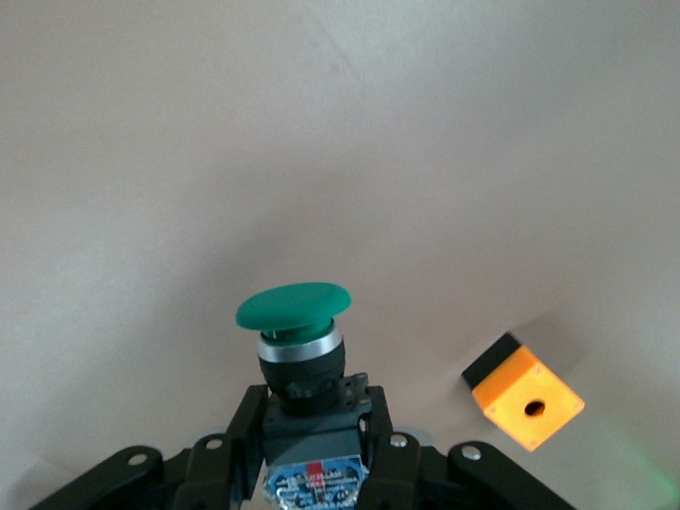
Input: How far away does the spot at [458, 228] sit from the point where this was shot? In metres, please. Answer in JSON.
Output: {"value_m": 0.399}
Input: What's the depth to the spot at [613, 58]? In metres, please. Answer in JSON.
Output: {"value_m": 0.360}
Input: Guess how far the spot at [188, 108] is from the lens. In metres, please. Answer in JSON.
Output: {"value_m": 0.346}
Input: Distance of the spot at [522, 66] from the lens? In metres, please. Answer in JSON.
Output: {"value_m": 0.356}
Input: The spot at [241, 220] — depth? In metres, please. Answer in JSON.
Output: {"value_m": 0.380}
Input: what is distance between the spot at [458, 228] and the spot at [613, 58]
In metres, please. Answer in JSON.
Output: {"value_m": 0.199}
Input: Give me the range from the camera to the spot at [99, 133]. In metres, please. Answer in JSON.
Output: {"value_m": 0.346}
